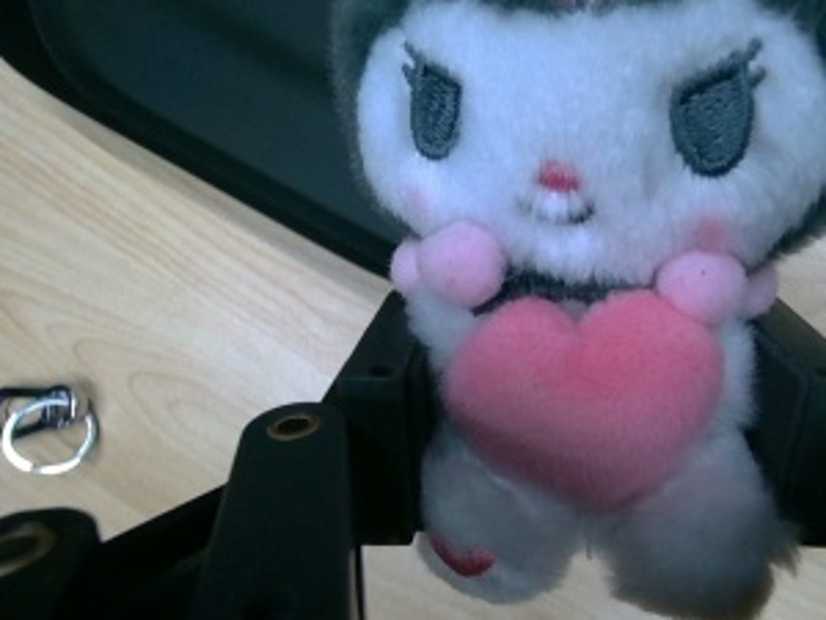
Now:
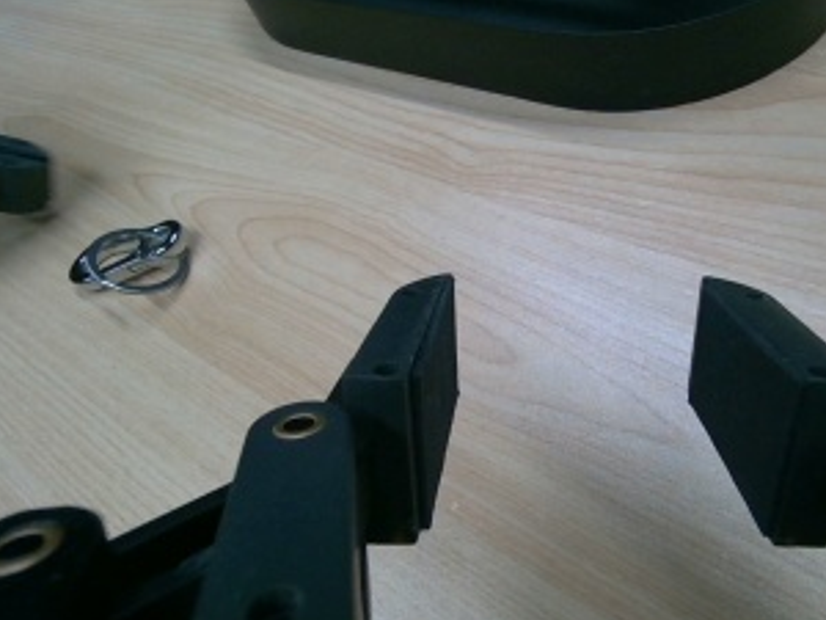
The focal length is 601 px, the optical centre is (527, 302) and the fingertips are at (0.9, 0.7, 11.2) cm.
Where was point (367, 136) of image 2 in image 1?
[221, 281]
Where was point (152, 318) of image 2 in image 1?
[85, 472]
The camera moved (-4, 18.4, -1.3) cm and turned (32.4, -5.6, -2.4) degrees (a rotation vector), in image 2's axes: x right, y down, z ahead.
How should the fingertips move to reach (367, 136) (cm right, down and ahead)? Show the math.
Same point in image 1: (221, 281)
Lens distortion: small
Without the rotation = (221, 281) rotated by (-32.4, 5.6, 2.4) degrees = (248, 632)
Shift in y = 632 - 136 = 496 px
Pixels from centre = 632 - 302 = 330 px
Depth = (focal length · move down - pixels from centre · move ahead) / shift = (601 · 18.4 - 330 · (-1.3)) / 496 = (11058.4 - (-429)) / 496 = 11487.4 / 496 = 23.2 cm
Right of the camera = (x - centre x) · depth / focal length = (367 - 527) · 23.2 / 601 = -6.2 cm
Down from the camera = (y - centre y) · depth / focal length = (136 - 302) · 23.2 / 601 = -6.4 cm
Offset = (right, down, depth) - fingertips = (-6.2, -6.4, 23.2) - (0.9, 0.7, 11.2) = (-7.1, -7.1, 12.0) cm
Would closing now pinch that exact spot? no
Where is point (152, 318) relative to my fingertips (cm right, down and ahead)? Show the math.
Same point in image 1: (85, 472)
Lens distortion: small
Without the rotation = (85, 472) rotated by (-32.4, 5.6, 2.4) degrees = (2, 903)
Shift in y = 903 - 318 = 585 px
Pixels from centre = 903 - 302 = 601 px
Depth = (focal length · move down - pixels from centre · move ahead) / shift = (601 · 18.4 - 601 · (-1.3)) / 585 = (11058.4 - (-781.3)) / 585 = 11839.7 / 585 = 20.2 cm
Right of the camera = (x - centre x) · depth / focal length = (152 - 527) · 20.2 / 601 = -12.6 cm
Down from the camera = (y - centre y) · depth / focal length = (318 - 302) · 20.2 / 601 = 0.5 cm
Offset = (right, down, depth) - fingertips = (-12.6, 0.5, 20.2) - (0.9, 0.7, 11.2) = (-13.5, -0.2, 9.0) cm
Would closing now pinch that exact spot? no
